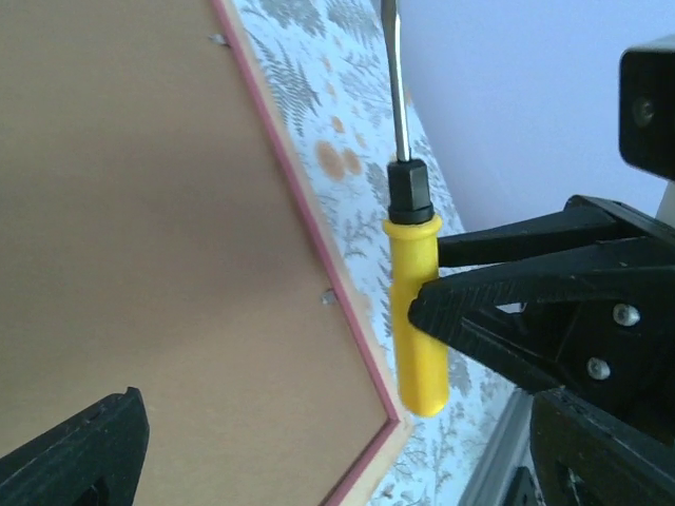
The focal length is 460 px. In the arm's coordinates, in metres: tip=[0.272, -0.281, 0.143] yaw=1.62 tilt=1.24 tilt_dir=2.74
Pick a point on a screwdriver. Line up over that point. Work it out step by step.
Screwdriver: at (413, 221)
Spot straight below the gripper: (58, 471)
Offset right in the image ≈ 0.027 m
Offset up in the image ≈ 0.063 m
Image right, in the arm's axes = (cos(yaw), sin(yaw)) = (cos(1.62), sin(1.62)) = (-0.049, 0.999)
Image up, in the arm's axes = (-sin(yaw), cos(yaw)) = (-0.999, -0.049)
Move = offset right × image right + offset up × image up = 0.027 × (-0.049, 0.999) + 0.063 × (-0.999, -0.049) = (-0.064, 0.024) m
Goal = tip + move = (0.272, -0.281) + (-0.064, 0.024) = (0.208, -0.257) m
Distance to move = √((-0.064)² + 0.024²) = 0.068 m
Lined up before moving (within 0.02 m)? 0.068 ≥ 0.02, so no
